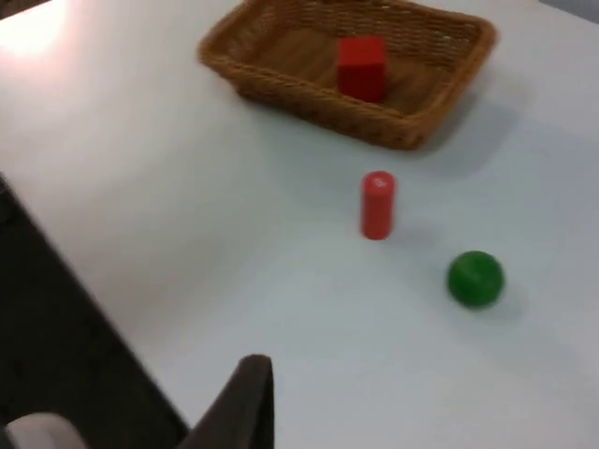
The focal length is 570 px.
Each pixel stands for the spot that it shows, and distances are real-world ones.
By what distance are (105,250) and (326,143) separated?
0.811 feet

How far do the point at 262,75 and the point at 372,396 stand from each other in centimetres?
35.0

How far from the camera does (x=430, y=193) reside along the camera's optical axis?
21.48 inches

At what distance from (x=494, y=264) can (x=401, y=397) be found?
127 millimetres

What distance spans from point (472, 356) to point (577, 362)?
0.07 m

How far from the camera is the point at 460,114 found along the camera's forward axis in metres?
0.62

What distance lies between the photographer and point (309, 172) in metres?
0.58

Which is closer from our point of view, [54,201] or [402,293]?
[402,293]

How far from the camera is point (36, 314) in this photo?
1453mm

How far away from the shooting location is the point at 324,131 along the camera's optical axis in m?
0.62

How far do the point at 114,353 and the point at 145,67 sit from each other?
83.9cm

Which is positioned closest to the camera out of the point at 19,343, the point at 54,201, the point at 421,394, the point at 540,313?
the point at 421,394

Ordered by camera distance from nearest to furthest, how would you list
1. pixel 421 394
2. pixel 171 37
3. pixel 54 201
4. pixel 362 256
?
pixel 421 394 < pixel 362 256 < pixel 54 201 < pixel 171 37

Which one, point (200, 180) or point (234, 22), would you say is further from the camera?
point (234, 22)

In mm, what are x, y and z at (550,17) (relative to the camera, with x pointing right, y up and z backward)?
(323, 287, -738)

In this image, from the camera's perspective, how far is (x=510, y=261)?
0.49 metres

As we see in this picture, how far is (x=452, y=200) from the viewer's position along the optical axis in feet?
1.76

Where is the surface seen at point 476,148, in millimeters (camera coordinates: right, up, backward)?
(181, 94, -583)

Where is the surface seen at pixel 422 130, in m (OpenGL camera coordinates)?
(0.117, 0.104, -0.539)

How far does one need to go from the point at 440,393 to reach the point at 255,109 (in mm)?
382

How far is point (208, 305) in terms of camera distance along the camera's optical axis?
1.567 ft

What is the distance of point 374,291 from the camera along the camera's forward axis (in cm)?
47.6
